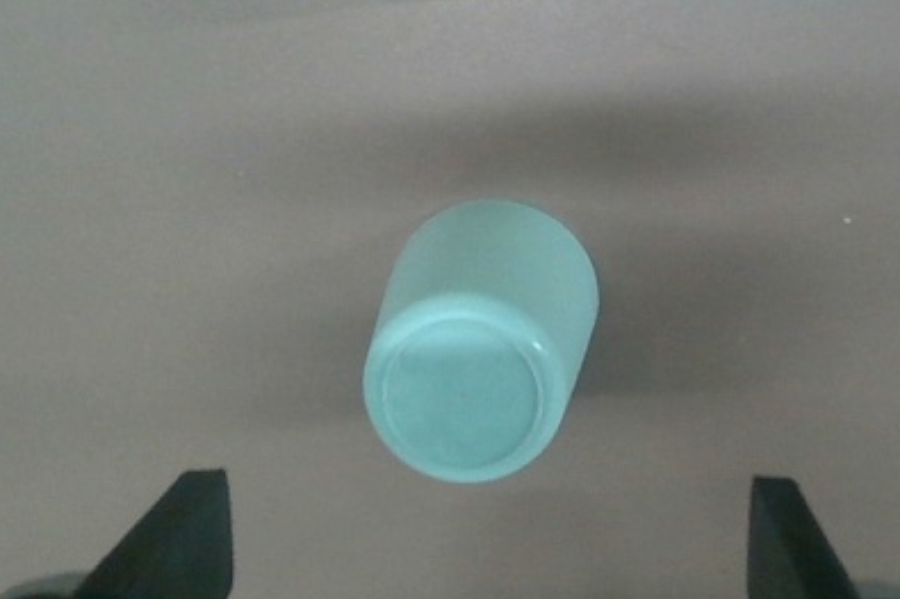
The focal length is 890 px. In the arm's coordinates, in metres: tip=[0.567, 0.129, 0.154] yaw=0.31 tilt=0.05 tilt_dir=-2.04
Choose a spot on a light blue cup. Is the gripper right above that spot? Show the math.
Light blue cup: pixel (488, 310)
Going straight down, the gripper lands at: (524, 355)
Gap right in the picture ≈ -0.010 m
Gap up in the picture ≈ 0.012 m
Picture right, in the arm's axes = (cos(yaw), sin(yaw)) = (cos(0.31), sin(0.31)) = (0.952, 0.305)
Picture up, in the arm's axes = (-sin(yaw), cos(yaw)) = (-0.305, 0.952)
Move = gap right × picture right + gap up × picture up = -0.010 × (0.952, 0.305) + 0.012 × (-0.305, 0.952) = (-0.013, 0.008) m
Goal = tip + move = (0.567, 0.129) + (-0.013, 0.008) = (0.554, 0.137) m
Distance to move = √((-0.013)² + 0.008²) = 0.015 m
Lined up (within 0.02 m)? 0.015 < 0.02, so yes
